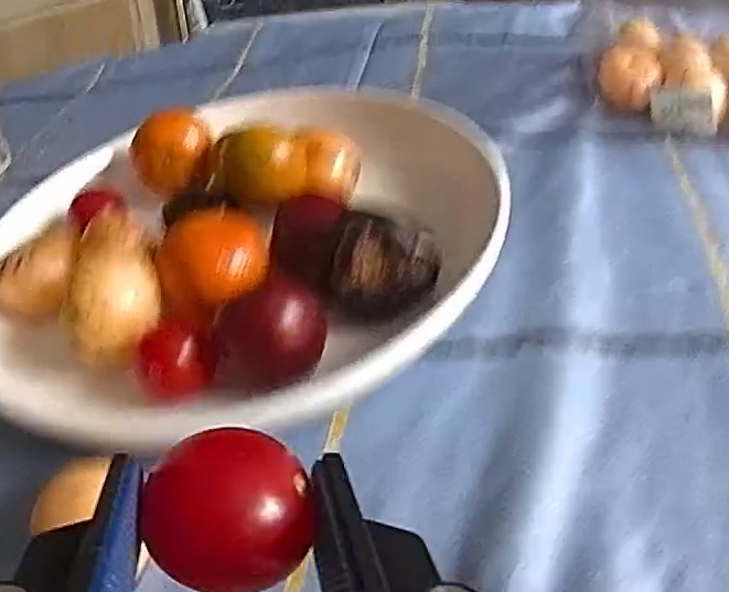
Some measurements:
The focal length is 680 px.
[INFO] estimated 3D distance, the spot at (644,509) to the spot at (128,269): 203 mm
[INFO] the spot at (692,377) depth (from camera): 231 mm
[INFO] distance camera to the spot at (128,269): 248 mm
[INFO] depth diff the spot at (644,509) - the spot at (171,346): -35 mm
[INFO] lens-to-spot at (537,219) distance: 315 mm
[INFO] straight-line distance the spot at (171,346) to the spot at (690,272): 218 mm
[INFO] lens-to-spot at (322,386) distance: 202 mm
